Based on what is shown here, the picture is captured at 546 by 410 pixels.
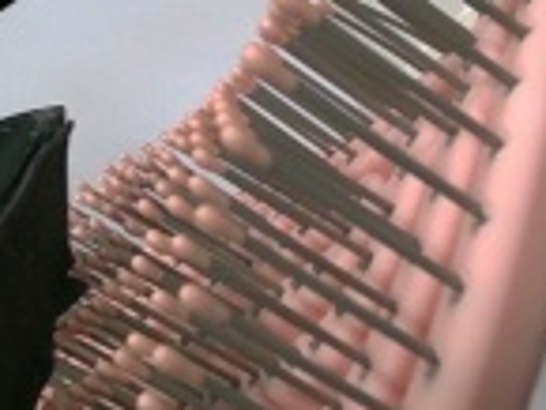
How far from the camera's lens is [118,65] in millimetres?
403

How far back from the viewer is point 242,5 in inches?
15.61

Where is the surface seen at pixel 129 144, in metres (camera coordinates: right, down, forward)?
(-0.064, -0.027, 0.360)

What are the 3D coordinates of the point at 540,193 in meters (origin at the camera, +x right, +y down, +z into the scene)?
(0.021, -0.001, 0.066)

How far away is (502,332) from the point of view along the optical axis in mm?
68

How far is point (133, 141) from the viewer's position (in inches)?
14.23

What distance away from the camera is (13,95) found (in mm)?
423

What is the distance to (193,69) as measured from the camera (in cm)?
37.8

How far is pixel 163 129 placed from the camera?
1.175ft

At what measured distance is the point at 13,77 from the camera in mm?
434

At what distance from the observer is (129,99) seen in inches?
15.01

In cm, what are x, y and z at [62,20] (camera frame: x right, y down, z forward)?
(-12.1, -10.5, 45.3)
